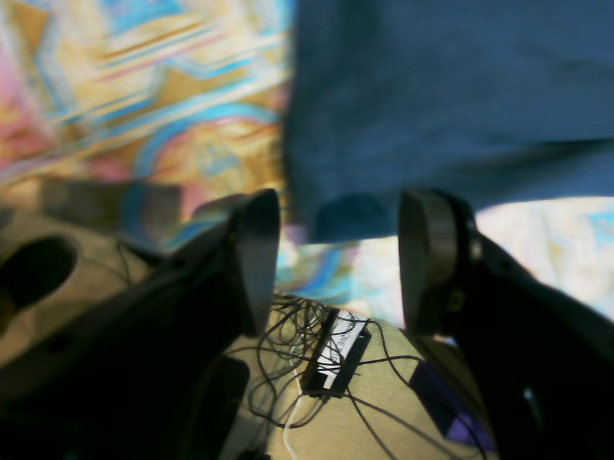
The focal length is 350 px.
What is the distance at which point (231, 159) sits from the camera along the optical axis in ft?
0.468

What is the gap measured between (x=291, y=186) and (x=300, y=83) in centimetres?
4.1

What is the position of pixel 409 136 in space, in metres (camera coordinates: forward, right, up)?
(0.152, 0.046, 0.042)

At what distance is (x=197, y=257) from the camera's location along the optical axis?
84mm

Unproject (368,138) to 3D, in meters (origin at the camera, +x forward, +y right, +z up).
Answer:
(0.149, 0.027, 0.040)

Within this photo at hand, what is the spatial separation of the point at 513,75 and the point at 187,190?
0.155 m

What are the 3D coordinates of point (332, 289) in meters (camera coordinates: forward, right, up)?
(0.158, 0.012, -0.027)

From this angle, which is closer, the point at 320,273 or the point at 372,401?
the point at 320,273

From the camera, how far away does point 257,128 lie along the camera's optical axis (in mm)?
142

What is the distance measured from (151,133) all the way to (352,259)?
9.4 centimetres

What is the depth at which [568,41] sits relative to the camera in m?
0.154

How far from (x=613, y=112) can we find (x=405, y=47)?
0.121 meters

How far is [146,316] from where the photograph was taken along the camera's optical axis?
0.067 metres

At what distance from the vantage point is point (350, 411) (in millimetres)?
1030

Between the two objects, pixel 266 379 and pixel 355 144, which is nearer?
pixel 355 144

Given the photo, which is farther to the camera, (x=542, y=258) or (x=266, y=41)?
(x=542, y=258)

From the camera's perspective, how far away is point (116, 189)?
139 millimetres

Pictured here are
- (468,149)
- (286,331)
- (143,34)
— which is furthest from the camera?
(286,331)

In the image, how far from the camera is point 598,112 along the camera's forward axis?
0.533ft

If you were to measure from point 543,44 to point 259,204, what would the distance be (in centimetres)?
15.8

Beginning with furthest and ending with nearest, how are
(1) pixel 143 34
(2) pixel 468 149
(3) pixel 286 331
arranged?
(3) pixel 286 331, (2) pixel 468 149, (1) pixel 143 34

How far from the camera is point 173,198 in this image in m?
0.142

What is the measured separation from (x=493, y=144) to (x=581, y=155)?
0.178ft
